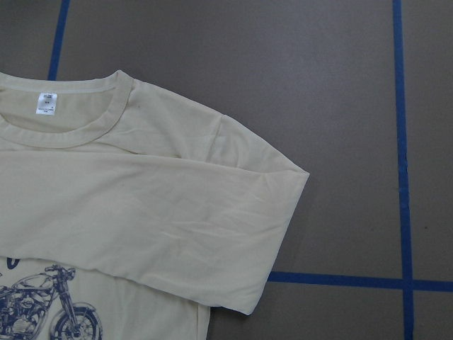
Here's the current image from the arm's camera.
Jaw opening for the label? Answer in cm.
2.1cm.

